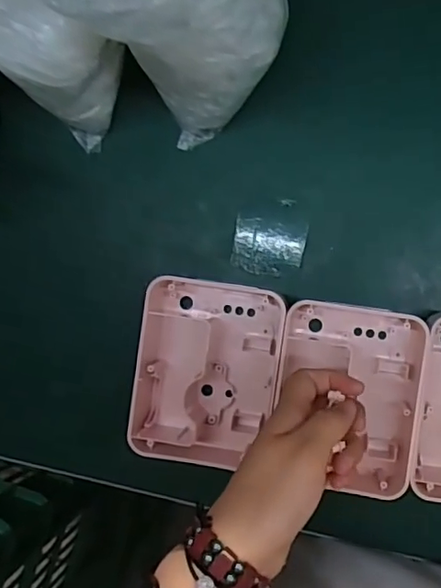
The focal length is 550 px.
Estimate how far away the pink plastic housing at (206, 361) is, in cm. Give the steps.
Opposite edges: (219, 282), (194, 464)
True size ≈ 13.5 cm
Size in the image = √((219 − 194)² + (464 − 282)²) = 184 px
Distance = focal length × true size ÷ size in the image = 550 × 13.5 ÷ 184 = 40.4 cm
